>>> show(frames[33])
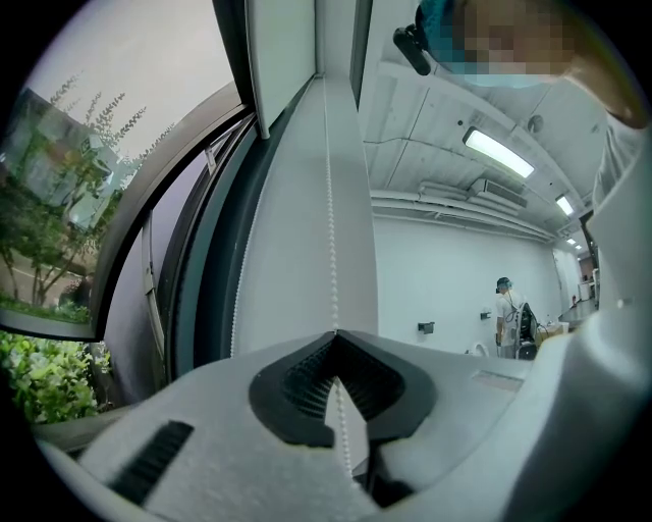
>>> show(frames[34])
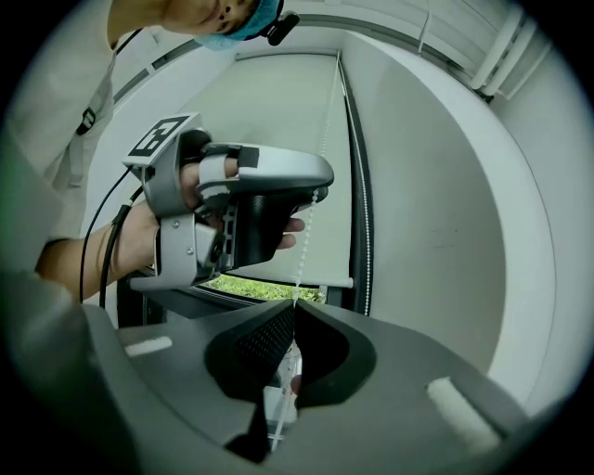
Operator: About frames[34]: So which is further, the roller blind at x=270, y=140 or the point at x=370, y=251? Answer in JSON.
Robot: {"estimate": "roller blind at x=270, y=140"}
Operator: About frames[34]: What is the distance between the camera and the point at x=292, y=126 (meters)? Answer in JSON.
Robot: {"estimate_m": 0.37}
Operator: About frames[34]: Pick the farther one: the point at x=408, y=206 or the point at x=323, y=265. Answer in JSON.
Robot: {"estimate": "point at x=323, y=265"}
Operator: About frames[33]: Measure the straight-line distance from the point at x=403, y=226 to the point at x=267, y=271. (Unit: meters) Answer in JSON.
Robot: {"estimate_m": 2.12}
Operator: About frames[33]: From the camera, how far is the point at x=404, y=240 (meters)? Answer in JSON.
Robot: {"estimate_m": 1.91}
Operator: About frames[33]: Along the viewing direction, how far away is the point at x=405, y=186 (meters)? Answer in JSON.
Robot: {"estimate_m": 1.80}
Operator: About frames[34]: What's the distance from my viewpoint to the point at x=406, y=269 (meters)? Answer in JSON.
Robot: {"estimate_m": 0.17}
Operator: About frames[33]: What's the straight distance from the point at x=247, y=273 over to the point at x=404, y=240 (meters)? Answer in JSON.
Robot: {"estimate_m": 2.03}
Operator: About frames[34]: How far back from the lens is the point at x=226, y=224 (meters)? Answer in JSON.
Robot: {"estimate_m": 0.13}
